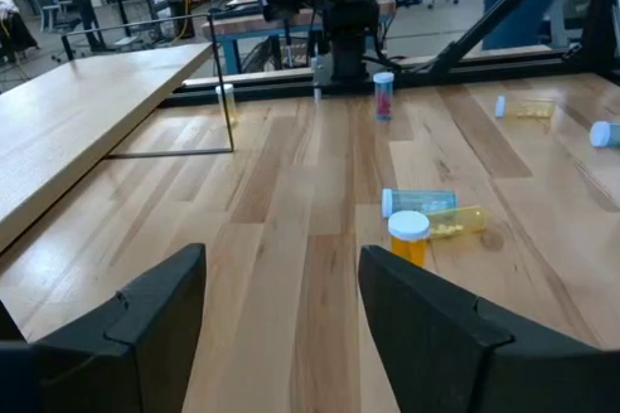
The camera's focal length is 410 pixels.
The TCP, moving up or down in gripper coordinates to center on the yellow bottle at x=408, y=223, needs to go 6 cm down.
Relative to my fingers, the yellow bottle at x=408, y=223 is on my right.
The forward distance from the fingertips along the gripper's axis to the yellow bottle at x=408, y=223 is 15 cm.
